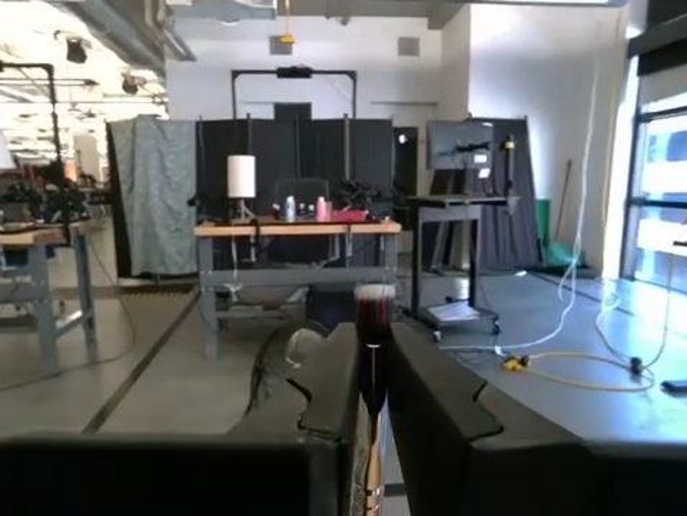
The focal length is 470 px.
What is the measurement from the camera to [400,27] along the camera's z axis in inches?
203.87

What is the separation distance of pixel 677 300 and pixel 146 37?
210.12 inches

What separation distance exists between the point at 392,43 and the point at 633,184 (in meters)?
2.89

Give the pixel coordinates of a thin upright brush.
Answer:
[374, 310]

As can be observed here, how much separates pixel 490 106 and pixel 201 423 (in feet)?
13.01

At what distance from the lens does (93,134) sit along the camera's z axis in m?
4.71

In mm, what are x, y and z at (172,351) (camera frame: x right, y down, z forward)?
(-1106, 605, 2935)

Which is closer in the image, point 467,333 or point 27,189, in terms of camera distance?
point 27,189

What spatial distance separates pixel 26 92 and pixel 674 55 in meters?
5.48

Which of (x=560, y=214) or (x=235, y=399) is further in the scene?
(x=560, y=214)

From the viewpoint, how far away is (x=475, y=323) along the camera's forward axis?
3.28m

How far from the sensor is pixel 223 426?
6.731 feet

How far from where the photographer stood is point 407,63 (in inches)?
206.41

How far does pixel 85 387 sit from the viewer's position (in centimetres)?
243.1

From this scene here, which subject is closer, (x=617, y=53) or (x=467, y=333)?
(x=467, y=333)

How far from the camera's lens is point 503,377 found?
8.540 feet

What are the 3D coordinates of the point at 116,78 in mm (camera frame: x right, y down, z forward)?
(-2367, -1870, 4726)

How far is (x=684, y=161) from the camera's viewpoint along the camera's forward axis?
13.398ft
